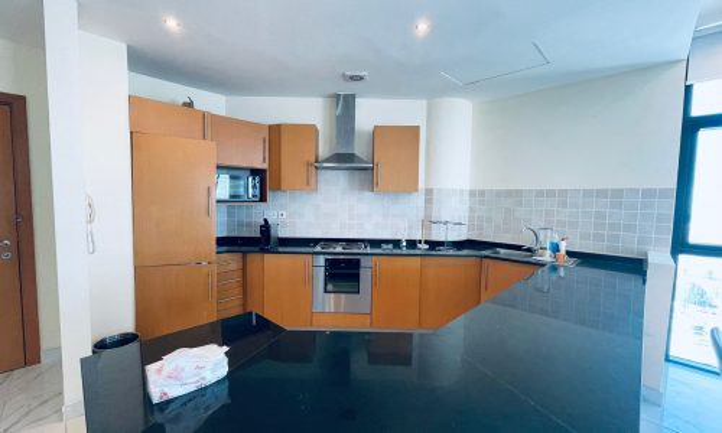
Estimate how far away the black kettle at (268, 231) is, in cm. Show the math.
Edge pixels: (266, 217), (266, 249)
True size ≈ 33.7 cm
Size in the image = 249 - 217 = 32 px
Focal length ≈ 320 px
Distance = focal length × true size / size in the image = 320 × 33.7 / 32 = 337.0 cm
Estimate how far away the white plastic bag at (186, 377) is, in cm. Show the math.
Edge pixels: (146, 383), (227, 356)
True size ≈ 20.1 cm
Size in the image = √((227 - 146)² + (383 - 356)²) = 85 px
Distance = focal length × true size / size in the image = 320 × 20.1 / 85 = 75.7 cm
